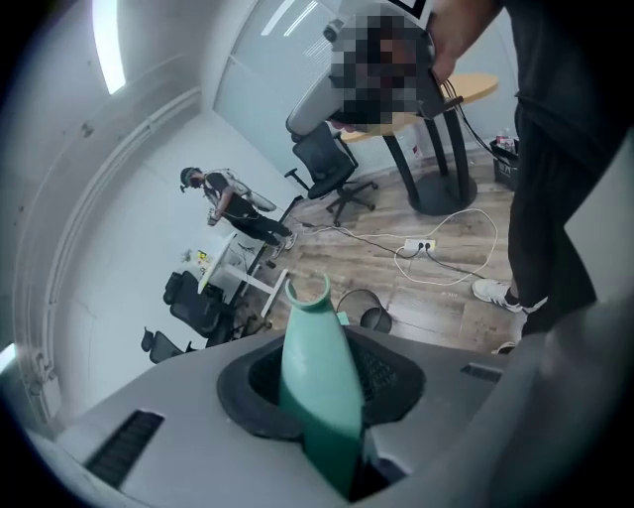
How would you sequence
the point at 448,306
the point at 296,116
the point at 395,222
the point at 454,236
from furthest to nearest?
the point at 395,222 > the point at 454,236 > the point at 448,306 > the point at 296,116

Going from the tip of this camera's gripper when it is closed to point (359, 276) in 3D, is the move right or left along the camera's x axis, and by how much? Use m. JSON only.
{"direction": "right", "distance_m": 0.296}

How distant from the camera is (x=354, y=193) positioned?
1.519 meters

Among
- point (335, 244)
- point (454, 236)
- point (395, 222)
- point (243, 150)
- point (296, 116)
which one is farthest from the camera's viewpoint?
point (243, 150)

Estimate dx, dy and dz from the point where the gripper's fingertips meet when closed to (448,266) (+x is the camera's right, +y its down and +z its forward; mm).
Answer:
(731, 22, 577)

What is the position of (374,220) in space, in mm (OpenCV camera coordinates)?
(514, -291, 1274)

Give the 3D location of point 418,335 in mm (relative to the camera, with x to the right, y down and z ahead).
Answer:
(510, 418, 615)

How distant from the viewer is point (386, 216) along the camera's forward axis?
1.206 meters

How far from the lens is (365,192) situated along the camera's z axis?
1624mm

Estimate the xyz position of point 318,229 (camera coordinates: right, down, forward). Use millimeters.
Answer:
(11, -288, 1813)

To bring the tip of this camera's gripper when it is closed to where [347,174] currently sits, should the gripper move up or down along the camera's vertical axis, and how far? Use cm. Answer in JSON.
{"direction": "up", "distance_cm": 72.9}

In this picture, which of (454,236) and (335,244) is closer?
(454,236)

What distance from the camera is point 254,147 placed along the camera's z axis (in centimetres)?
221.8

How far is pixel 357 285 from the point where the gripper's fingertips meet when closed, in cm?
97.7

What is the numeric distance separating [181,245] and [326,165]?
2299 millimetres

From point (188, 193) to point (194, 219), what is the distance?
0.414 m

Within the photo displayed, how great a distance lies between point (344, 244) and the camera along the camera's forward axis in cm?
136.1

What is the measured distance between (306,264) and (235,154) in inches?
89.12

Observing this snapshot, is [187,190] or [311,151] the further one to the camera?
[187,190]

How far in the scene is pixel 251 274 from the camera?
240.1cm

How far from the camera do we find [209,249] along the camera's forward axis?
1140 millimetres

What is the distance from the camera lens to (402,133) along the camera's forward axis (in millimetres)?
1145

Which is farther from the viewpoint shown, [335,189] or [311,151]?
[311,151]

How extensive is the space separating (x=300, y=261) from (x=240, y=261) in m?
1.323

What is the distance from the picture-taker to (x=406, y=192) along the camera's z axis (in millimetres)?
1204

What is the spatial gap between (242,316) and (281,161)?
2.543 metres

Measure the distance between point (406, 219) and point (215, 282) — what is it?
266.9 cm
